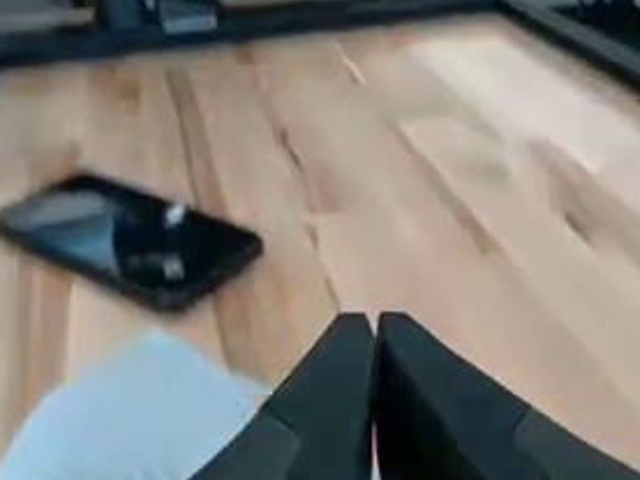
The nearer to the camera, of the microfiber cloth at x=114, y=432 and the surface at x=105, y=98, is the microfiber cloth at x=114, y=432.
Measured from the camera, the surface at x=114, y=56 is 68.1 cm away.
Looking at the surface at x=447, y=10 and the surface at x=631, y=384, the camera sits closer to the surface at x=631, y=384.
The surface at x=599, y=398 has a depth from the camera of 30.8 cm.
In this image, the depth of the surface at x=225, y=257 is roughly 38.8 cm.
